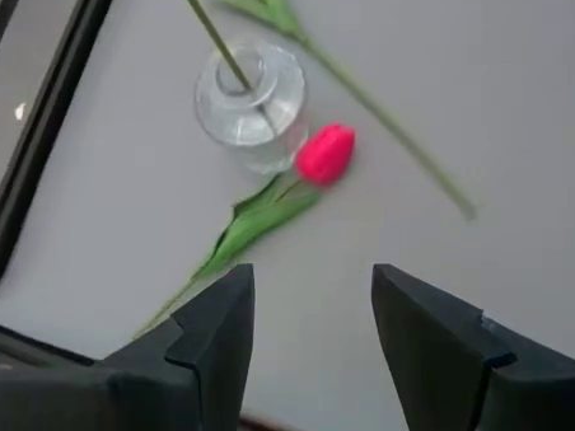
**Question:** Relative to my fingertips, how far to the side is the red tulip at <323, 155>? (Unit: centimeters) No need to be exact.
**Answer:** Right by 2 centimeters

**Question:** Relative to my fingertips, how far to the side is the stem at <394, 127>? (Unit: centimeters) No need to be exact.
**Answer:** Right by 7 centimeters

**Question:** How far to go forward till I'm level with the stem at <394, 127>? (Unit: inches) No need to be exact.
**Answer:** 8 inches

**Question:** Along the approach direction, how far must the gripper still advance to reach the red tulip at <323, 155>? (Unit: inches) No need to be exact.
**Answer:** 7 inches

